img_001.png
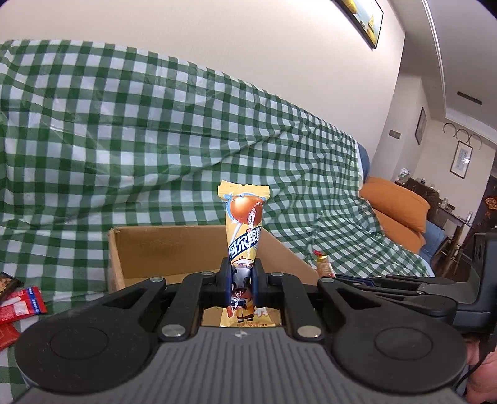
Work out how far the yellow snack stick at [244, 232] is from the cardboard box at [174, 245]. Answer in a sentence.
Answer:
The segment joining the yellow snack stick at [244, 232] and the cardboard box at [174, 245] has a length of 250 mm.
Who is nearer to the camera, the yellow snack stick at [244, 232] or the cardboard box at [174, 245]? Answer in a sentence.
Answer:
Of the yellow snack stick at [244, 232] and the cardboard box at [174, 245], the one in front from the camera's view is the yellow snack stick.
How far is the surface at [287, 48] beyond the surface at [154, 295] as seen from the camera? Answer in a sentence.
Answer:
Subtracting the depth of the surface at [154, 295] from that of the surface at [287, 48] gives 738 mm.
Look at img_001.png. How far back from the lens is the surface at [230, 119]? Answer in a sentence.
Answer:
The camera's distance to the surface at [230, 119] comes out to 657 mm.
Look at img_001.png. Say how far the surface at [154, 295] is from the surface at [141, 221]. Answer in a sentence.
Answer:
The distance from the surface at [154, 295] to the surface at [141, 221] is 494 mm.
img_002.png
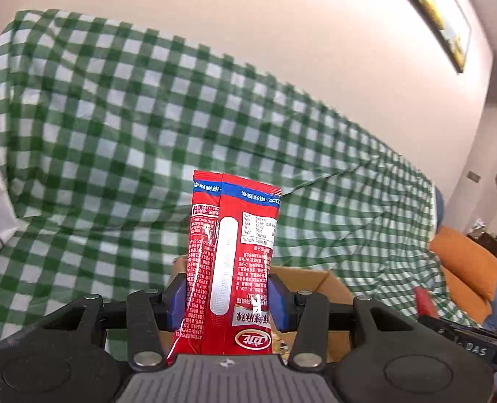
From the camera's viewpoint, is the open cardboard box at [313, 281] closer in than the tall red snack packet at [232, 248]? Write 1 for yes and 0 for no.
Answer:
0
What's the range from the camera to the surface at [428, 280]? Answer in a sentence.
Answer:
Seen from the camera, the surface at [428, 280] lies at a depth of 989 mm.
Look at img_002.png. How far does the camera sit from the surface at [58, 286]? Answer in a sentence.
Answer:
The camera is separated from the surface at [58, 286] by 314 mm.
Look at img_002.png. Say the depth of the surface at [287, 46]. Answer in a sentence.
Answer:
Along the camera's viewing axis, the surface at [287, 46] is 718 mm out.
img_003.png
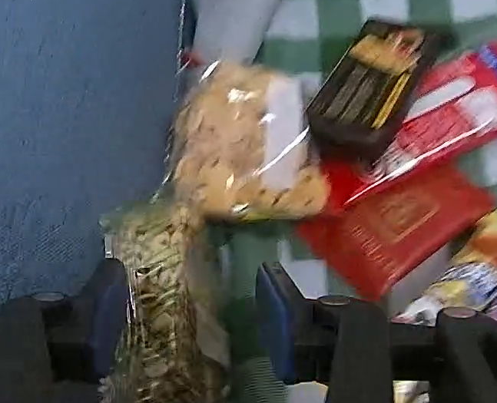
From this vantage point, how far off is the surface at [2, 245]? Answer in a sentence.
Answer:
The z-distance from the camera to the surface at [2, 245] is 152 mm.
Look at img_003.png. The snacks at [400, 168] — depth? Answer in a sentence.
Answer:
The z-distance from the camera to the snacks at [400, 168] is 264 mm.
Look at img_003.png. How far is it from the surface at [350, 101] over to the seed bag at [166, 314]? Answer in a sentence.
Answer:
In the real scene, the surface at [350, 101] and the seed bag at [166, 314] are separated by 150 mm, point to point.
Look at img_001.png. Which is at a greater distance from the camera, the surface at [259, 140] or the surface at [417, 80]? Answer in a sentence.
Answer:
Seen from the camera, of the surface at [259, 140] and the surface at [417, 80] the further one is the surface at [417, 80].
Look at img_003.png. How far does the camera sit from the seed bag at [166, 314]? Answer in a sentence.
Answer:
The distance between the lens and the seed bag at [166, 314] is 177 mm.
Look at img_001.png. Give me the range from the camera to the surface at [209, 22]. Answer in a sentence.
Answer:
The surface at [209, 22] lies at roughly 593 mm from the camera.
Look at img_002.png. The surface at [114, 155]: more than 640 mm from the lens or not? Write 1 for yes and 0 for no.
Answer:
0
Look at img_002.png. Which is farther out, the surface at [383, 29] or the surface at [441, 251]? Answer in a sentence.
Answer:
Measured from the camera, the farther of the surface at [383, 29] and the surface at [441, 251] is the surface at [441, 251].
